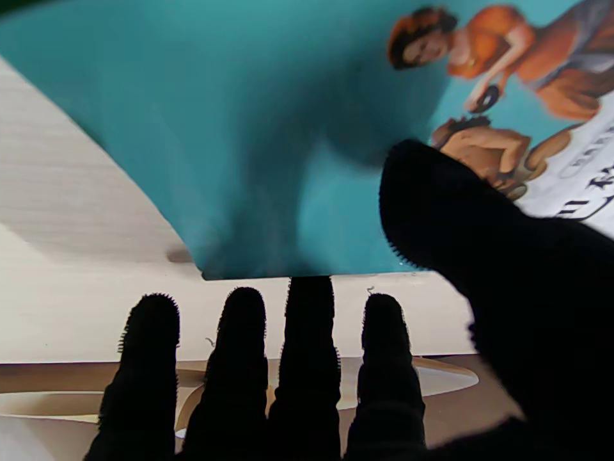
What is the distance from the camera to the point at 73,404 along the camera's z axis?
0.37m

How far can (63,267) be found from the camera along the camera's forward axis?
0.16 metres

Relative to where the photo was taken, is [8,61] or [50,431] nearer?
[8,61]

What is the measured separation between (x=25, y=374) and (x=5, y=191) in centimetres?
37.6

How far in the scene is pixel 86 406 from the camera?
37.4cm

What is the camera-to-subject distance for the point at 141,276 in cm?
17.0

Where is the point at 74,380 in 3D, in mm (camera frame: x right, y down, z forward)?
(-247, 159, 377)

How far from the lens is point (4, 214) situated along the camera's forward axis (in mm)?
120

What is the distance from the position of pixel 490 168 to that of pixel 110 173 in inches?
4.44

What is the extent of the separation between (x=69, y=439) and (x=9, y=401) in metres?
0.07

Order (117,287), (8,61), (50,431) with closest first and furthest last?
(8,61)
(117,287)
(50,431)

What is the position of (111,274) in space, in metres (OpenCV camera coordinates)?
(-0.091, 0.020, 0.166)

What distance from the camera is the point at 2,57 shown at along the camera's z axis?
0.07 meters

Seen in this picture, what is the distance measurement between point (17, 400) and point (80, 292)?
29.6 cm

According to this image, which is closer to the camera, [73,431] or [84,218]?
[84,218]

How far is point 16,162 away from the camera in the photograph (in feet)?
0.33

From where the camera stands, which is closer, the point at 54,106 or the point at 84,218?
the point at 54,106

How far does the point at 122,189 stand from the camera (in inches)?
4.40

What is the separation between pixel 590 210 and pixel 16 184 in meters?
0.19

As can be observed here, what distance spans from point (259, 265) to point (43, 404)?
1.257ft

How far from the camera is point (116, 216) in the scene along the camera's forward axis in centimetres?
12.5

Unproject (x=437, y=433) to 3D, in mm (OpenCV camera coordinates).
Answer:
(154, 239, 407)

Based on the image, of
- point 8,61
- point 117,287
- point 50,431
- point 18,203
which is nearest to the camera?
point 8,61
